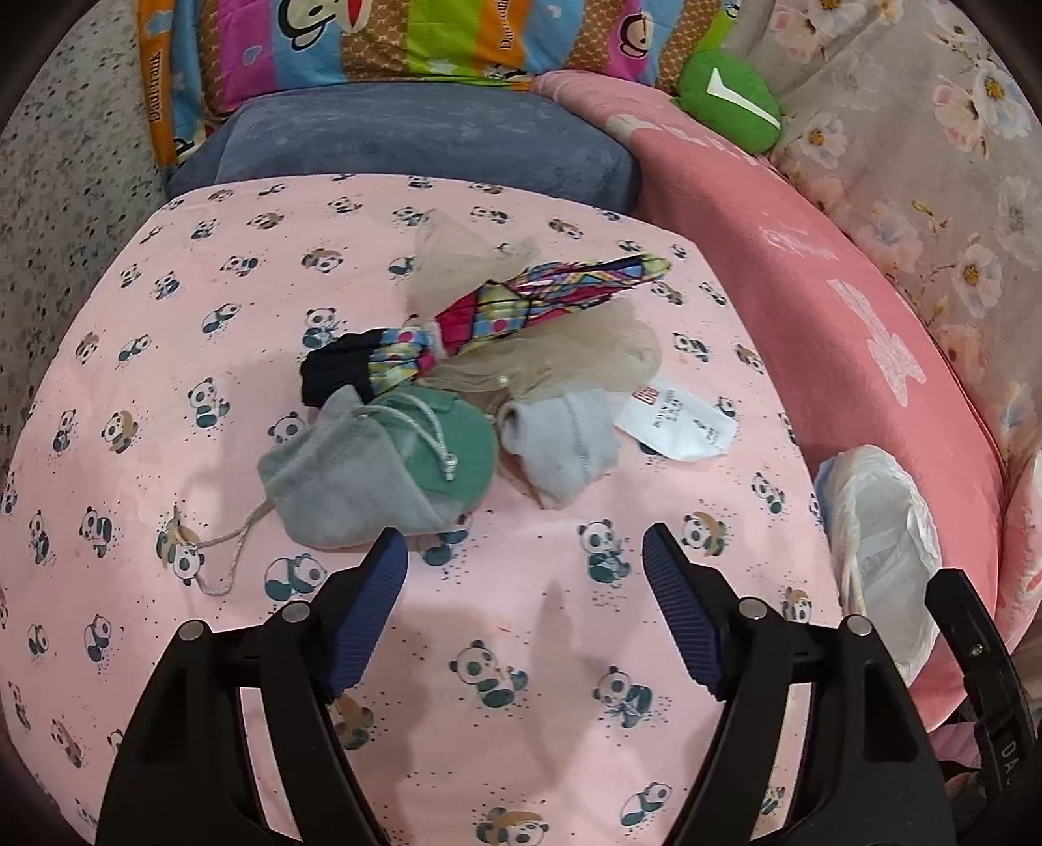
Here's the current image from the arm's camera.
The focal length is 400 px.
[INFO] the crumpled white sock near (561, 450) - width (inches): 2.0
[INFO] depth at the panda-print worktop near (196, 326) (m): 0.210
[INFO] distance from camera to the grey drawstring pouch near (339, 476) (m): 0.164
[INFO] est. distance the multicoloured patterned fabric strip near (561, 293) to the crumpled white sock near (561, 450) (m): 0.081
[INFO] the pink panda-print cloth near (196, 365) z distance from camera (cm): 19.6
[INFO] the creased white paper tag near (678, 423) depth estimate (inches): 9.8
